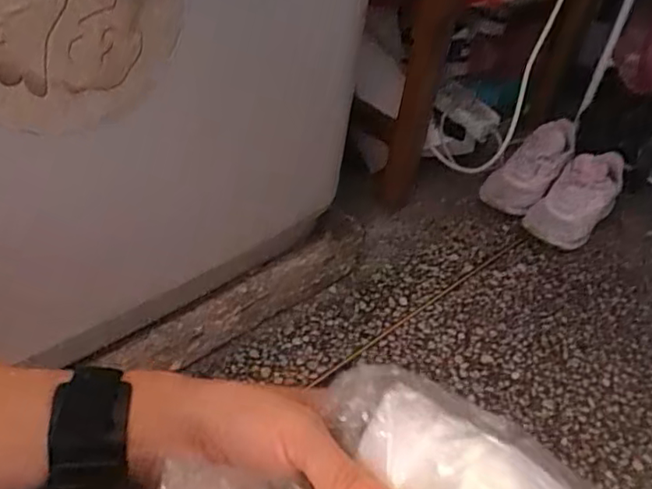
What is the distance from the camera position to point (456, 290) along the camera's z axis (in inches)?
36.29

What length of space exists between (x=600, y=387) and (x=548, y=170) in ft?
1.330

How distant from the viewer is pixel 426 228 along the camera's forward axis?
3.328 ft

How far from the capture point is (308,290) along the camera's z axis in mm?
847

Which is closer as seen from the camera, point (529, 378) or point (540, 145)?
point (529, 378)

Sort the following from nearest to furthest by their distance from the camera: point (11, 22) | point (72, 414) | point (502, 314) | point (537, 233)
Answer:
point (72, 414)
point (11, 22)
point (502, 314)
point (537, 233)

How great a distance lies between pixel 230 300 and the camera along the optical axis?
29.55 inches

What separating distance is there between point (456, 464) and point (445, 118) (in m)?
0.871

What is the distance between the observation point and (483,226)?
1.045 metres

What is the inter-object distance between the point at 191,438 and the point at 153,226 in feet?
1.205

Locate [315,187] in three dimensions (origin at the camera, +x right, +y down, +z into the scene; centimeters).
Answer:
(-1.3, -7.1, 74.6)

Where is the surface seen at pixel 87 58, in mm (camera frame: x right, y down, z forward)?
(-175, -136, 441)

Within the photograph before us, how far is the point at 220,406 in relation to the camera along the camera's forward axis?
11.92 inches

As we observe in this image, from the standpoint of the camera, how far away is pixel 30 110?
0.422 m

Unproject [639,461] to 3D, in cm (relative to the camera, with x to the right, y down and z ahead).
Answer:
(37.6, 26.0, 72.2)

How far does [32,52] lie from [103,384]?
0.235m

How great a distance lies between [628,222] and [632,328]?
0.898 feet

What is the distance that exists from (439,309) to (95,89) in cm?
59.1

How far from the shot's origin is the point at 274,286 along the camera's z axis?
31.51 inches

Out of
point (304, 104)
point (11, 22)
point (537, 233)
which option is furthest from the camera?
point (537, 233)

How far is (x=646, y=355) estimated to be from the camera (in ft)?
2.813

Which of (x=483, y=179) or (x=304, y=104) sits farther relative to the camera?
(x=483, y=179)

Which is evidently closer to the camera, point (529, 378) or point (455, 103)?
point (529, 378)
